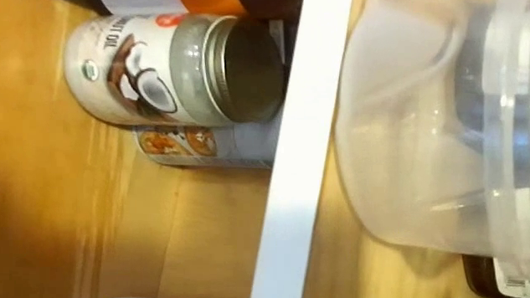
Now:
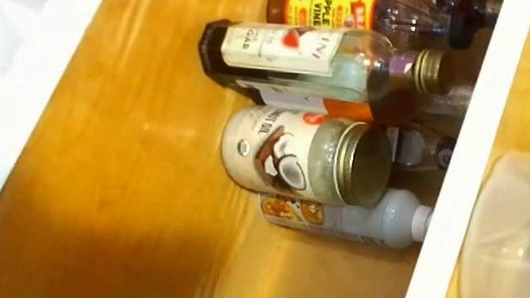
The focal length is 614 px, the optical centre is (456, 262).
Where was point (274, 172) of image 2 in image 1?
[134, 94]
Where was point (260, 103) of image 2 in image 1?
[104, 13]
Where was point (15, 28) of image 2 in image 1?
out of view
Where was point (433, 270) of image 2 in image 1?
[299, 162]
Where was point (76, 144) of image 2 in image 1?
out of view
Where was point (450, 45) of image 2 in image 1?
out of view
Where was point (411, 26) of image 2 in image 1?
out of view
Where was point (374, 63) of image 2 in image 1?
out of view
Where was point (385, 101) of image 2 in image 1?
out of view
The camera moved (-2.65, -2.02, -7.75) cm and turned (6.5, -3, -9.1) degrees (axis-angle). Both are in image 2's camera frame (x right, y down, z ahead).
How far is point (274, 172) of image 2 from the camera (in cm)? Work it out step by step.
Match in image 1: (134, 94)
Lens distortion: small
Without the rotation = (134, 94) rotated by (-6.5, 3, 9.1) degrees = (205, 126)
Shift in x = 205 - 274 = -69 px
Pixels from centre = 205 - 456 = -251 px
Depth = (focal length · move right - pixels from centre · move ahead) / shift = (614 · (-2.65) - (-251) · (-7.75)) / (-69) = (-1627.1 - 1945.25) / (-69) = -3572.35 / (-69) = 51.8 cm
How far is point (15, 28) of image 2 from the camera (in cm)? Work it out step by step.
Match in image 1: out of view, so can't triangulate
Depth ≈ 86.6 cm
